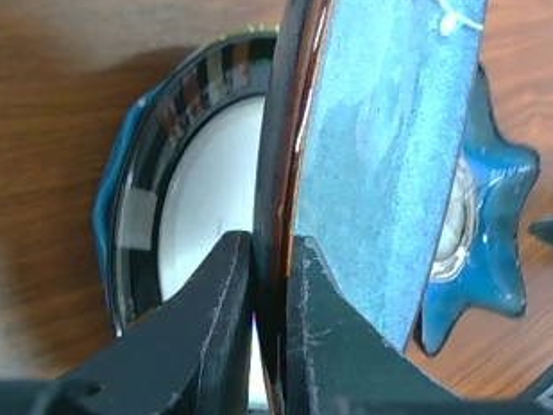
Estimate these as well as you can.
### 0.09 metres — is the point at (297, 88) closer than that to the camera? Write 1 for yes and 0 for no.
0

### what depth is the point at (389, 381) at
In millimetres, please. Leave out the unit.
76

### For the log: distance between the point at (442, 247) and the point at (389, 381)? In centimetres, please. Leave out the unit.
49

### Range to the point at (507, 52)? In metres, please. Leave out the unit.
0.63

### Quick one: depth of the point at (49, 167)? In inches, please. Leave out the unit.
13

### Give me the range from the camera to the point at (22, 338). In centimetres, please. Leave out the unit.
33

